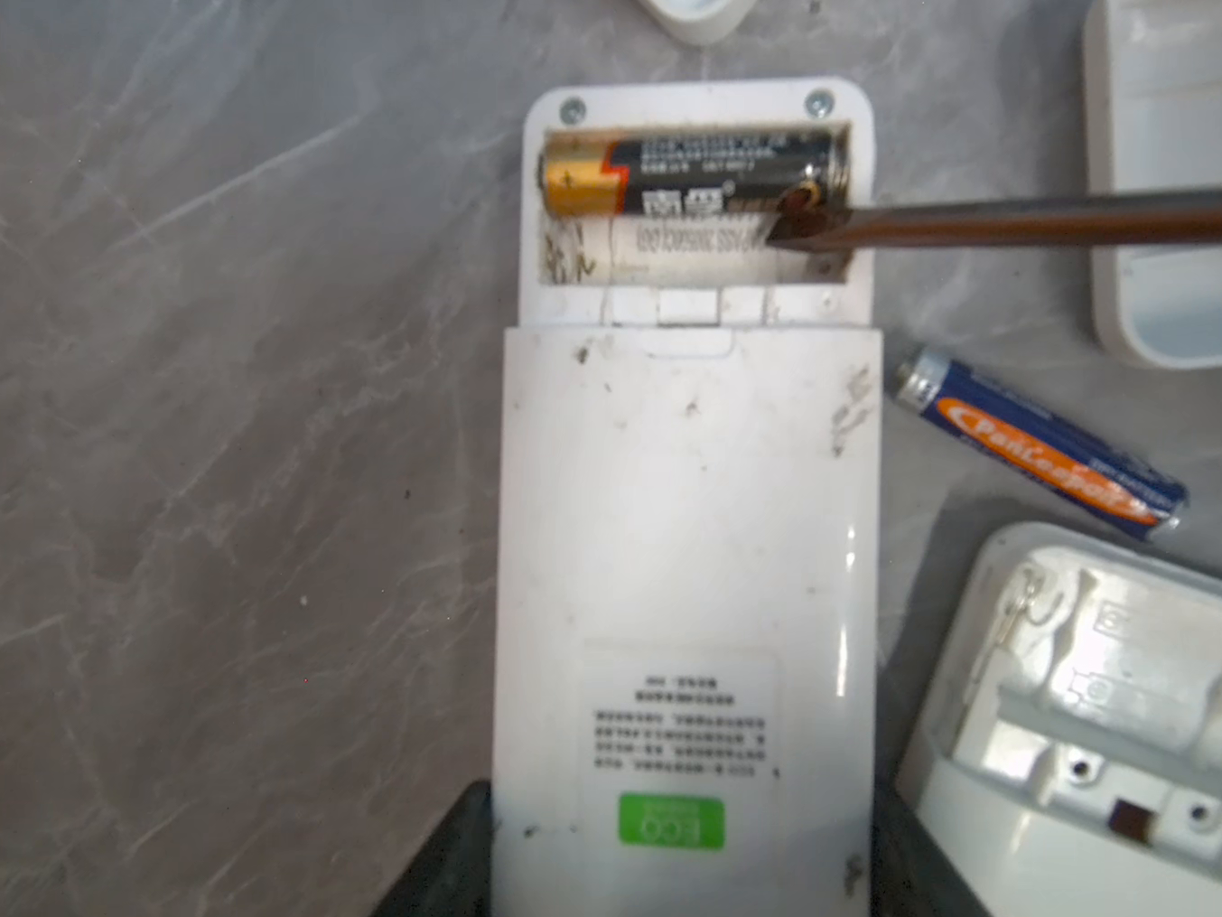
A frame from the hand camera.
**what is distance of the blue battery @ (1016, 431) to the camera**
Approximately 9.0 cm.

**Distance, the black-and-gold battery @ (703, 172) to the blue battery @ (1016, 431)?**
Approximately 5.9 cm.

